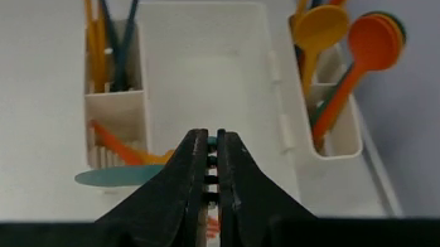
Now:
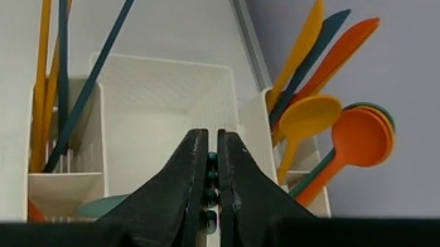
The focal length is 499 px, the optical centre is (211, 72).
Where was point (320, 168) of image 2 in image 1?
[343, 77]
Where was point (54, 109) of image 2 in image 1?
[108, 49]
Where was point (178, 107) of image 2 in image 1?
[227, 50]
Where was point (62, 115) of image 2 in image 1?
[115, 53]
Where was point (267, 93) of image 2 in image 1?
[291, 18]
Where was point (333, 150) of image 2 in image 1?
[353, 60]
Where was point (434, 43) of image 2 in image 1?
out of view
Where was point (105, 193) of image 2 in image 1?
[146, 106]
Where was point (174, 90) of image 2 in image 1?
[218, 31]
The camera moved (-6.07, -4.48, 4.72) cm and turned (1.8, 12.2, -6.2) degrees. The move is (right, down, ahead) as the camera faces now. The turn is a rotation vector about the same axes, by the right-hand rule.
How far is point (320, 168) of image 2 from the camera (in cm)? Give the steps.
Match in image 1: (343, 77)
Lens distortion: small
Corrected for the turn = (343, 77) rotated by (-1.8, -12.2, 6.2) degrees = (232, 100)
Disparity in x = 232 - 320 = -88 px
Pixels from centre = 232 - 211 = 21 px
Depth = (focal length * move right - pixels from centre * move ahead) / disparity = (499 * (-6.07) - 21 * 4.72) / (-88) = (-3028.93 - 99.12) / (-88) = -3128.05 / (-88) = 35.5 cm
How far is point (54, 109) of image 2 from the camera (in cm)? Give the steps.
Match in image 1: (108, 49)
Lens distortion: small
Corrected for the turn = (108, 49) rotated by (-1.8, -12.2, 6.2) degrees = (-7, 46)
Disparity in y = 46 - 109 = -63 px
Pixels from centre = 46 - 72 = -26 px
Depth = (focal length * move down - pixels from centre * move ahead) / disparity = (499 * (-4.48) - (-26) * 4.72) / (-63) = (-2235.52 - (-122.72)) / (-63) = -2112.8 / (-63) = 33.5 cm
